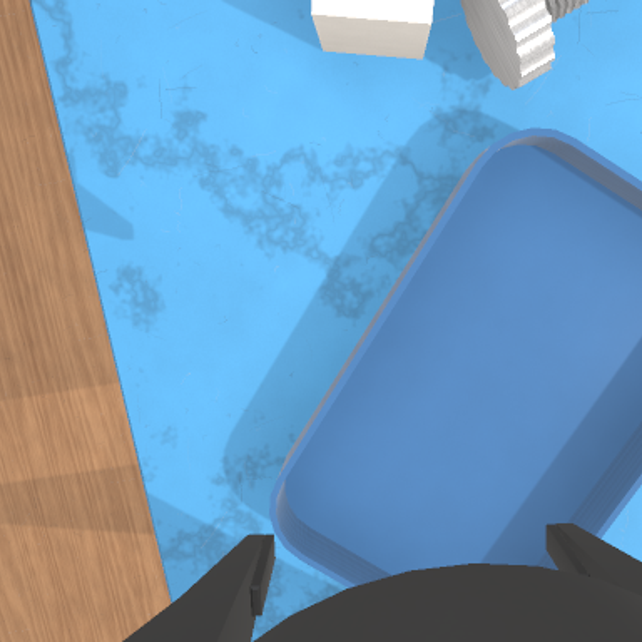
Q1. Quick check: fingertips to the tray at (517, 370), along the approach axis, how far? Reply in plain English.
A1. To be level with the tray at (517, 370), the gripper must still advance 5 in.

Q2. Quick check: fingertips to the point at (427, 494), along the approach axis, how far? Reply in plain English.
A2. To be level with the point at (427, 494), the gripper must still advance 6 in.

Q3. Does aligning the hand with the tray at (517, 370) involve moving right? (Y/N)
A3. Y

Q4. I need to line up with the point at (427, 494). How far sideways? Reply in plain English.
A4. Relative to the jaws, the side-to-side position of the point at (427, 494) is 1 in right.

